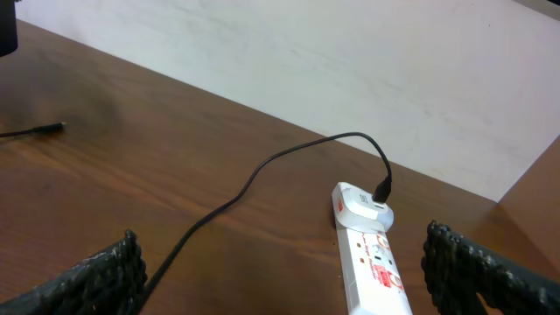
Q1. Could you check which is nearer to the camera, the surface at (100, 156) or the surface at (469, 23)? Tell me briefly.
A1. It looks like the surface at (100, 156) is nearer.

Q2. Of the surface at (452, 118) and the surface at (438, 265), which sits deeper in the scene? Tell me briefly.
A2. The surface at (452, 118) is the farther one.

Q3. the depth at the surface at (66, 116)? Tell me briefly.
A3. About 14.9 inches.

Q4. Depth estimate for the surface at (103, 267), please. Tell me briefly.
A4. 3.0 inches, roughly.

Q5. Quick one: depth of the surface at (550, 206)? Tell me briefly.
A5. 21.5 inches.

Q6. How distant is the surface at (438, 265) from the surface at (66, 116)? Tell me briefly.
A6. They're about 17.8 inches apart.

